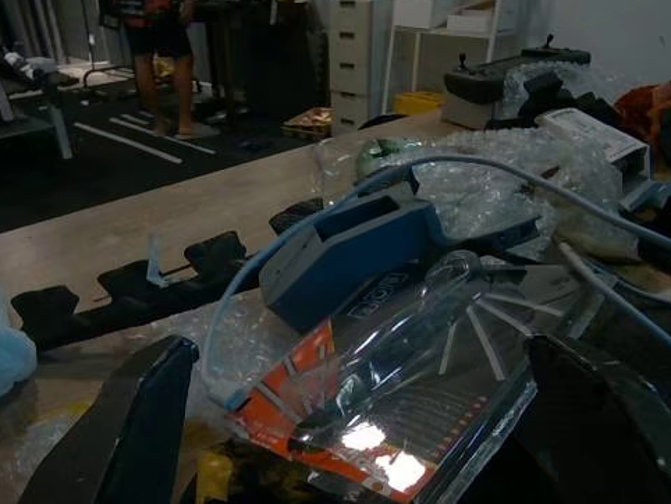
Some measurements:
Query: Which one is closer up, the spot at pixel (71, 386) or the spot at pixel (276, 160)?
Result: spot at pixel (71, 386)
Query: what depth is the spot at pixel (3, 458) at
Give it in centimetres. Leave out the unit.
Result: 26.2
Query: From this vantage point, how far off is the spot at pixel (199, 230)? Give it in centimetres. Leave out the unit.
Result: 52.4
